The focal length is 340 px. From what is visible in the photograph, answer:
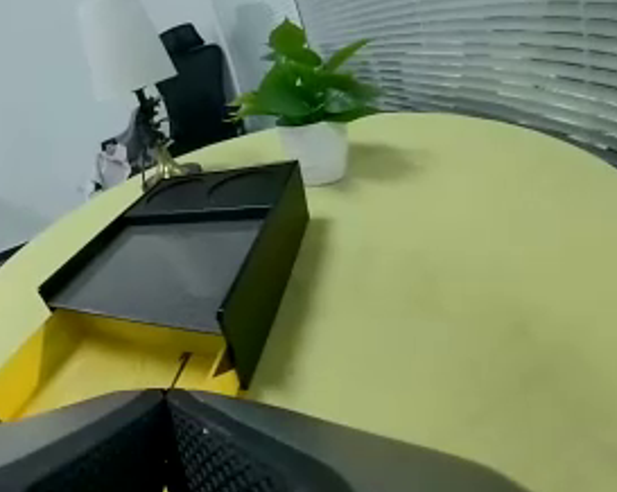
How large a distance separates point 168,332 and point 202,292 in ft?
0.141

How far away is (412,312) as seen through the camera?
29.5cm

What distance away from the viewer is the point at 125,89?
45.7 centimetres

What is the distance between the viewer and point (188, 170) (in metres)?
0.622

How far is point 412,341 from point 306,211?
0.200 metres

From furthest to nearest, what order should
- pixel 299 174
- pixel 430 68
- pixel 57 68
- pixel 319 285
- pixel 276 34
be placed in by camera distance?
pixel 57 68, pixel 430 68, pixel 276 34, pixel 299 174, pixel 319 285

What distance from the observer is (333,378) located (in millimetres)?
251

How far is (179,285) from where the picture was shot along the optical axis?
265 mm

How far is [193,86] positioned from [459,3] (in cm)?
181.6

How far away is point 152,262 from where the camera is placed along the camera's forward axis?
29.6 centimetres

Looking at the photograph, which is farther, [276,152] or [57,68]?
[57,68]

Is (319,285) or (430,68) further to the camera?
(430,68)

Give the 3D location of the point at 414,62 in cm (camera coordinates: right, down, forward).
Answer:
(27.5, -42.0, 78.8)

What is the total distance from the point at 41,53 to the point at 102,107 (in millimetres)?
589

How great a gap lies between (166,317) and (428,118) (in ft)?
2.121

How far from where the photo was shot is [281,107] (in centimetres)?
41.1

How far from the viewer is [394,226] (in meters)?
0.403

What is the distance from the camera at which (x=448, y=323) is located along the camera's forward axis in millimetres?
281

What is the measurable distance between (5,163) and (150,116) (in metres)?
2.233

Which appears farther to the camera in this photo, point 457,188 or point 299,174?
point 457,188

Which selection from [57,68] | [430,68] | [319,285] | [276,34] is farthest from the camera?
[57,68]

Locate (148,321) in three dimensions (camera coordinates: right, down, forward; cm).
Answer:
(-11.5, 5.9, 23.2)

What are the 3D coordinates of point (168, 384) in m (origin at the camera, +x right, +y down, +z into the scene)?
(-0.102, 0.112, 0.244)
